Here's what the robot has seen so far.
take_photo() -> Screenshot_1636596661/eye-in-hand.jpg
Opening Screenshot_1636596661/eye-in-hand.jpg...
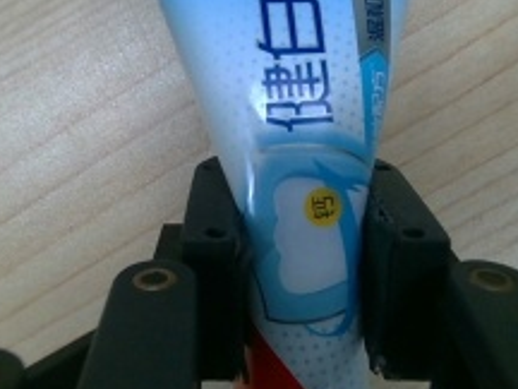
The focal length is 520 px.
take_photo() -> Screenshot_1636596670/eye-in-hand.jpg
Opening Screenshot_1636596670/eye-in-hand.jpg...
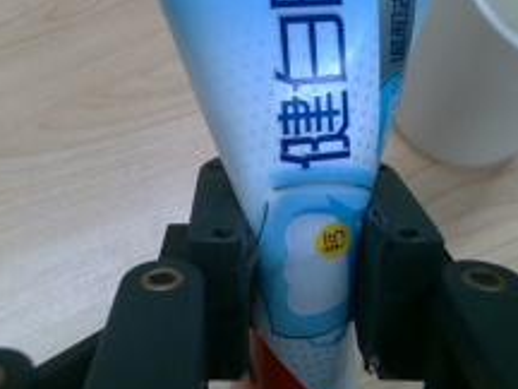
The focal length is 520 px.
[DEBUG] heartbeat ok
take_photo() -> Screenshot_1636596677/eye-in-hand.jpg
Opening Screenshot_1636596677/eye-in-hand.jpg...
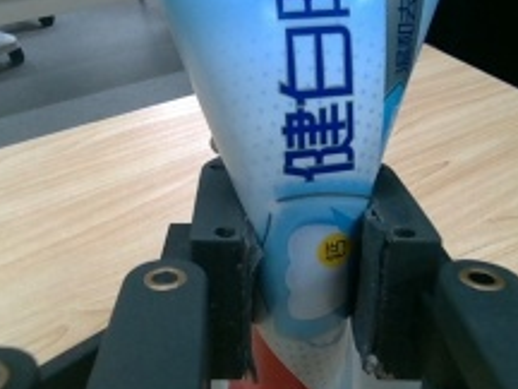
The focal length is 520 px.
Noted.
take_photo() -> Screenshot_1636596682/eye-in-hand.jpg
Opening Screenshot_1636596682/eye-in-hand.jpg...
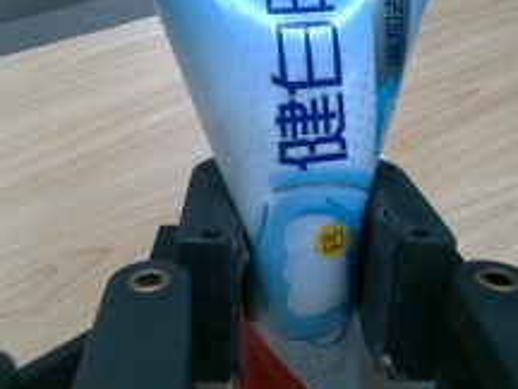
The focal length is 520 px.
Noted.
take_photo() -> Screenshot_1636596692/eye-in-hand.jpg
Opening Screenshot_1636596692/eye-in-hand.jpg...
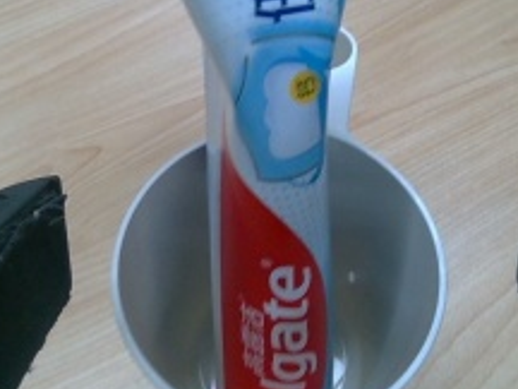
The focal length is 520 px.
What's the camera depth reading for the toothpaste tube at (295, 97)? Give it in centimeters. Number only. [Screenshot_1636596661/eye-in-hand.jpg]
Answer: 7.8
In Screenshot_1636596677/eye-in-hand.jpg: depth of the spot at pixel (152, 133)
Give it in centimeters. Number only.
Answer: 40.1
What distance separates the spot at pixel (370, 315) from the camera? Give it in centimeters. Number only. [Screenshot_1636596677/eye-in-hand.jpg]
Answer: 8.5
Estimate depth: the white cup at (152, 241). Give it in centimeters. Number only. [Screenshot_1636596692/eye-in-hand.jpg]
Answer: 13.2
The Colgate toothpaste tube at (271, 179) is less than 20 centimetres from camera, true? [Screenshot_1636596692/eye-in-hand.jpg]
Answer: Yes
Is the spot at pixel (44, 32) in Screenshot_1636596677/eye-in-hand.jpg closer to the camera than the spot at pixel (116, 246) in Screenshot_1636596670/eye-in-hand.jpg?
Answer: No
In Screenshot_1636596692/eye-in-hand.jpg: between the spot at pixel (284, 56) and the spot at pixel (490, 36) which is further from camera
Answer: spot at pixel (490, 36)
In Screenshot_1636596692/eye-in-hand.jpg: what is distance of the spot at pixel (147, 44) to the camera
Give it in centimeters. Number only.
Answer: 29.3
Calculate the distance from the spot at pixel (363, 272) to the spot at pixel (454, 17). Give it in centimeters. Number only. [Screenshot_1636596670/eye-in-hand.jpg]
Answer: 9.9
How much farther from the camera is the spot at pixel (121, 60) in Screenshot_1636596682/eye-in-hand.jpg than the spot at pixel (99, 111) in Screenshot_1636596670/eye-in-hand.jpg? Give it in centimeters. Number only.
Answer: 11.1
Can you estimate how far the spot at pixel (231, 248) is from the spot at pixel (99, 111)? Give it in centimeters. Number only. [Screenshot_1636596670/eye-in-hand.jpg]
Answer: 17.5
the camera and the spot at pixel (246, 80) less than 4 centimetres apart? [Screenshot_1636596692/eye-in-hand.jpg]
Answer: No
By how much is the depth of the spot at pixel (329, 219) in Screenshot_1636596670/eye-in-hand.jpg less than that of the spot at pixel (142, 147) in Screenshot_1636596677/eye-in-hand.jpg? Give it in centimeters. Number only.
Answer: 30.1
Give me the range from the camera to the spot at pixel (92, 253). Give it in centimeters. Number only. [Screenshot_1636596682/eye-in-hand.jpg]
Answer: 24.4
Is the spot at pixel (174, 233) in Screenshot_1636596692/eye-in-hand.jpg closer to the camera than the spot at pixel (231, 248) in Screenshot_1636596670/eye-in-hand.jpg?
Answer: No
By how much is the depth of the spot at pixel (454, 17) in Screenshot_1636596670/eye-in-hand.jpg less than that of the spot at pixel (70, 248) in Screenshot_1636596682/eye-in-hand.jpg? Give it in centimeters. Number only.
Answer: 9.4
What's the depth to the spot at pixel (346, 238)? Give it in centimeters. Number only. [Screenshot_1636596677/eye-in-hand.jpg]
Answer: 8.8
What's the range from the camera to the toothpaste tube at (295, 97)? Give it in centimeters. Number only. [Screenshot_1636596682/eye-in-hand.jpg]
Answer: 7.9
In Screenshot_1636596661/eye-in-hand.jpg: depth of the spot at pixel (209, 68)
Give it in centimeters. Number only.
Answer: 7.8
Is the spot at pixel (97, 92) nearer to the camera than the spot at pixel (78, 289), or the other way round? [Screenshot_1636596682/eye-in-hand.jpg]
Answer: spot at pixel (78, 289)
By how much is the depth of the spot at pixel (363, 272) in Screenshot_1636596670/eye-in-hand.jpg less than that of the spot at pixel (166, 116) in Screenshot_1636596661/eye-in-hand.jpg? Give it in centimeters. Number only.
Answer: 3.2
